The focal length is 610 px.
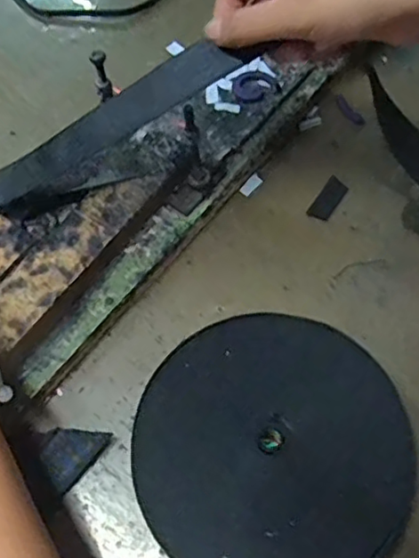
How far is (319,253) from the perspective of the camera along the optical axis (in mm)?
434

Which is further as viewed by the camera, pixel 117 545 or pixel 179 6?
pixel 179 6

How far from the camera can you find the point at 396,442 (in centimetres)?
35.0

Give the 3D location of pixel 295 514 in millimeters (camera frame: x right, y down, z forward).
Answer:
(46, 125, 331)

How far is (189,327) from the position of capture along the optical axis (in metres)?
0.411

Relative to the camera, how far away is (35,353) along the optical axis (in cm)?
38.2

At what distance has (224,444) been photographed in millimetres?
349

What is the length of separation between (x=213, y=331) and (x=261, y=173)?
0.144 meters

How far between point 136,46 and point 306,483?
396 millimetres

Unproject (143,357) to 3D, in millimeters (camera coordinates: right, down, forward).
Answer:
(-43, 51, 401)

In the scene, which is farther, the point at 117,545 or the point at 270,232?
the point at 270,232

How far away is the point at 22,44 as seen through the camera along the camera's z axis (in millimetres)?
549

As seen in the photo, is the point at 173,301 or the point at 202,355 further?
the point at 173,301

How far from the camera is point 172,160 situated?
0.422 metres

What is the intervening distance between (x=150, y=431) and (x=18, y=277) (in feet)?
0.417

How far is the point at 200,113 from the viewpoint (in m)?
0.471

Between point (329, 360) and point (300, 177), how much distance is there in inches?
6.15

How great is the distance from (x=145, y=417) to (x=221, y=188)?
174 millimetres

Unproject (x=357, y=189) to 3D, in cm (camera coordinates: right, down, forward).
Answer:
(11.1, -6.8, 45.2)

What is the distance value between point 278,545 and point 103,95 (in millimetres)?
300

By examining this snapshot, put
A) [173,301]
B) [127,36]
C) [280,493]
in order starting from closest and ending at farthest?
[280,493]
[173,301]
[127,36]

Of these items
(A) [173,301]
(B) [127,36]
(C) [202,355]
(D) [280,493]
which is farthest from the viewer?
(B) [127,36]

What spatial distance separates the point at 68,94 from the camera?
0.516 meters
